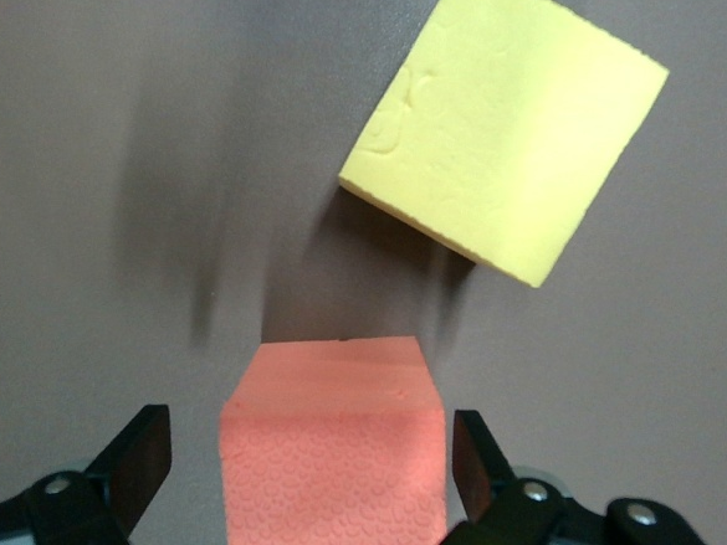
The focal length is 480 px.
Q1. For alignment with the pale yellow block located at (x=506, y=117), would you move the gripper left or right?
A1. right

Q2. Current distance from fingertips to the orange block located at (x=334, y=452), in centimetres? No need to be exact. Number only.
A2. 4

